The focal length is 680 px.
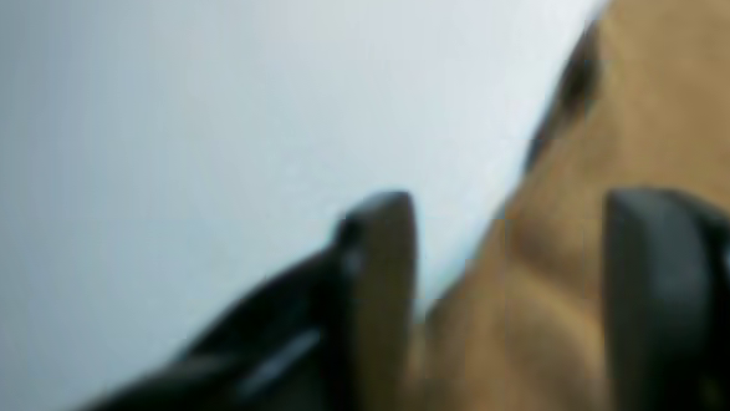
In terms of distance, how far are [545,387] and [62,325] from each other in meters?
0.147

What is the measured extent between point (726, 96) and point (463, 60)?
0.095 m

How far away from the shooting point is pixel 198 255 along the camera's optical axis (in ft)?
0.746

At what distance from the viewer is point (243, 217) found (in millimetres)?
230

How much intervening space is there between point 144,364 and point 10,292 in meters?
0.047

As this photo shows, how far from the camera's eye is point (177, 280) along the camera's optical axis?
0.225 m

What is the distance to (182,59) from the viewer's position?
0.252 m

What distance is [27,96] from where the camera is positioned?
0.253m

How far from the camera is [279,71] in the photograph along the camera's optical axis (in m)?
0.247

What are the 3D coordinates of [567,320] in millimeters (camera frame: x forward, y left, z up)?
(204, -64, -36)

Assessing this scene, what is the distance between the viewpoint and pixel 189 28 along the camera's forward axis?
0.841 ft

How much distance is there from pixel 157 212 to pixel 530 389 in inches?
5.12

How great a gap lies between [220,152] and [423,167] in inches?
2.58

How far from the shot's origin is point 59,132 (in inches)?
9.74

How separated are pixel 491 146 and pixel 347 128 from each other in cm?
4.8

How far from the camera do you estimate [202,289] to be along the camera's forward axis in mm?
223

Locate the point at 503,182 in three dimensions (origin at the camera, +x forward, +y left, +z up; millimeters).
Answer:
(224, -46, 8)

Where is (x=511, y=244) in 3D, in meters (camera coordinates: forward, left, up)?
(0.216, -0.048, -0.013)
